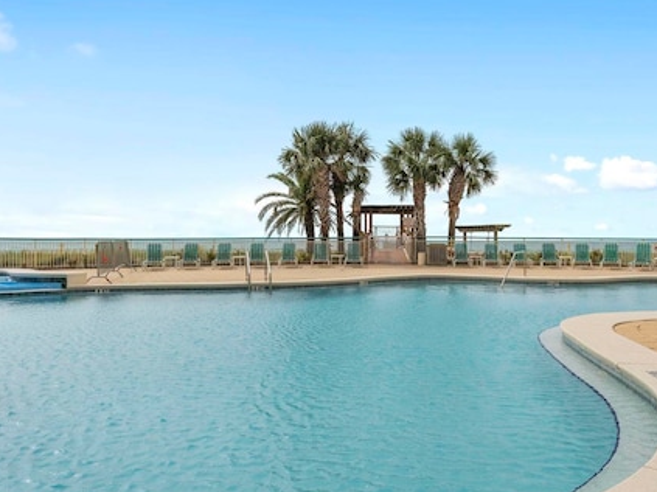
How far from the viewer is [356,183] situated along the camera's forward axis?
27.4 metres

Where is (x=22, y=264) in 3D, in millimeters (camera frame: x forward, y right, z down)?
(22630, -11128, 674)

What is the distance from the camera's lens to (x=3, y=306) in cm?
1365

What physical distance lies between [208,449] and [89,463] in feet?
2.67

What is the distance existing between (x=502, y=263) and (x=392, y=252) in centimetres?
489

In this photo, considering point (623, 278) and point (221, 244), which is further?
point (221, 244)

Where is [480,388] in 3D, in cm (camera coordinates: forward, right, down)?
(580, 157, 147)

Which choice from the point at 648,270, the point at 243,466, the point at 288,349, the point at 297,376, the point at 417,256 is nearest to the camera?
the point at 243,466

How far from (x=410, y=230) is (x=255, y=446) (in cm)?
2249

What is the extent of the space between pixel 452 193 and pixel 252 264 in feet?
30.9

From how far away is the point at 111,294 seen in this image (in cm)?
1562

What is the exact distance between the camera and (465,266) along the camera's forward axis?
23292 mm

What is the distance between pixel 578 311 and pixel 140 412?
900 centimetres

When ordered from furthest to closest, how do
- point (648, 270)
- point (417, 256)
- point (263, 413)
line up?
point (417, 256) > point (648, 270) > point (263, 413)

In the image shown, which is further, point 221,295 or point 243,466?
point 221,295

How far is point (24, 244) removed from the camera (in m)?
22.7

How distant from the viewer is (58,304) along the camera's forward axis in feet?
45.8

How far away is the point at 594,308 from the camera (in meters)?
11.9

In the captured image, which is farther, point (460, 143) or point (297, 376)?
point (460, 143)

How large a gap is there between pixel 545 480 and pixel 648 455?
2.50 ft

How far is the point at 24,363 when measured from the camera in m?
7.68

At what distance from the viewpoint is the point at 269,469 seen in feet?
13.3

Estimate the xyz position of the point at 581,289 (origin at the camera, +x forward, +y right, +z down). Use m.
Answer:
(15.43, 7.07, 1.21)
